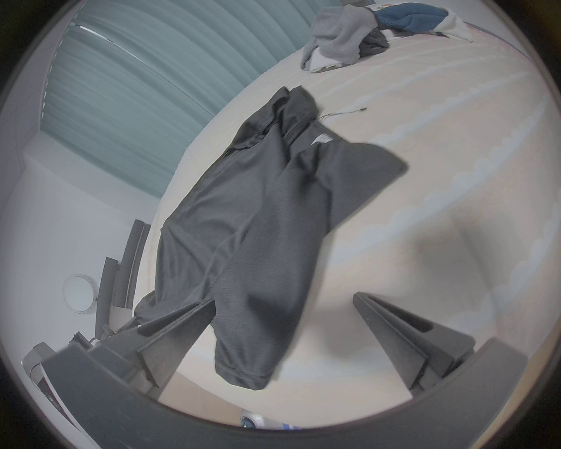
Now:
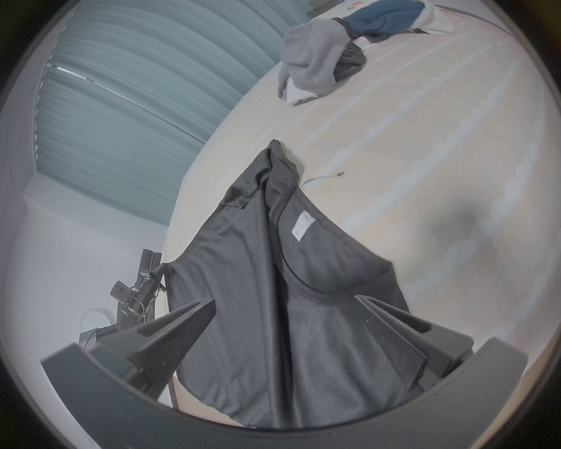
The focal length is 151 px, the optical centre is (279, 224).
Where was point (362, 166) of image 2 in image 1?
[383, 105]
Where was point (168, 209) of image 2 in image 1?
[166, 181]
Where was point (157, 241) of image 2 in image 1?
[149, 213]
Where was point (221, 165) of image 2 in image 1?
[231, 125]
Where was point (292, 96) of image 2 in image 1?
[316, 64]
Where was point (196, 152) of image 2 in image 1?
[204, 124]
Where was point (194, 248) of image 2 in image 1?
[190, 199]
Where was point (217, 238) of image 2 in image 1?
[219, 181]
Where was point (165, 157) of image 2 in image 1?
[171, 126]
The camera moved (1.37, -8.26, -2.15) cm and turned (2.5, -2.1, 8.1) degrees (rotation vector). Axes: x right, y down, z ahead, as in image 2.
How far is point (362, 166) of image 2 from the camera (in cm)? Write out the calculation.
Match in image 1: (383, 105)
Lens distortion: too large to triangulate
Depth ≈ 14.4 cm
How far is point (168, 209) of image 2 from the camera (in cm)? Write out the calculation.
Match in image 1: (166, 181)
Lens distortion: too large to triangulate
Depth ≈ 189.0 cm
